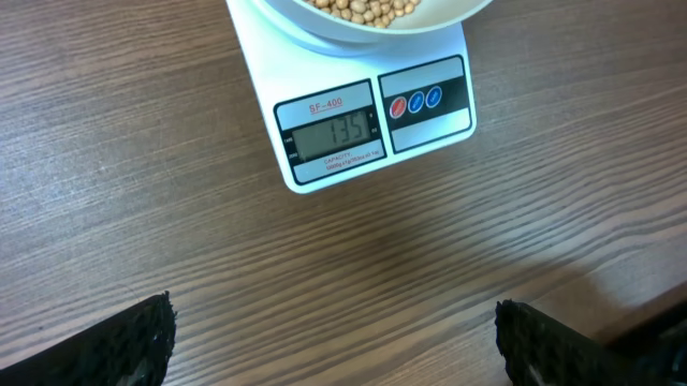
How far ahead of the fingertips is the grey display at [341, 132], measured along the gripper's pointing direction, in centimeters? The along-axis distance from the fingertips to the grey display at [341, 132] works out to 15.8 cm.
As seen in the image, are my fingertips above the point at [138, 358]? Yes.
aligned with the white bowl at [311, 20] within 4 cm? No.
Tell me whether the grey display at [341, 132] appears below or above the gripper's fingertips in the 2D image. In the 2D image, the grey display at [341, 132] is above the gripper's fingertips.
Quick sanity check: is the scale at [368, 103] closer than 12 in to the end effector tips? Yes.
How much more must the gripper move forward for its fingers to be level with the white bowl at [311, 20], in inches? Counting only the direction the gripper points, the white bowl at [311, 20] is ahead of the jaw tips by 4.0 in.
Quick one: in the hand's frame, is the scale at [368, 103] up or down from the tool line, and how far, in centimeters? The gripper's vertical error to the scale at [368, 103], expressed in its own frame, is 2.4 cm up.
